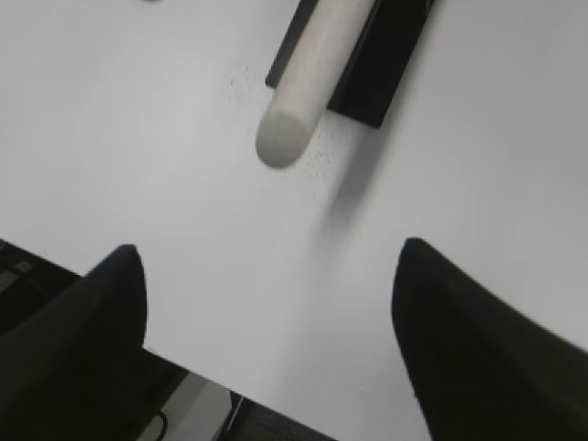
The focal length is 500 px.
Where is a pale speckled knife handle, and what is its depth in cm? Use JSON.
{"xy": [338, 18], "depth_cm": 17.2}
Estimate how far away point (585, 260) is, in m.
0.301
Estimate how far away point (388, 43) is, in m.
0.315
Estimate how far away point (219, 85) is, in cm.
32.3
